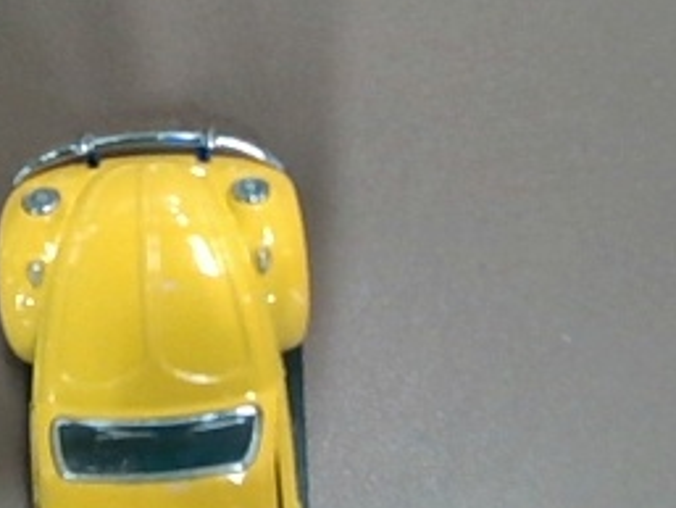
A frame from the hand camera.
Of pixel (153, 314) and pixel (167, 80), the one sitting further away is pixel (167, 80).
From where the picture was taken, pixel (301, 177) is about 16.6cm away.
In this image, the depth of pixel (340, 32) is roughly 16.2cm.
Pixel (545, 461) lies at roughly 18.6cm from the camera.
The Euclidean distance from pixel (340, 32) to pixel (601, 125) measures 4.7cm.
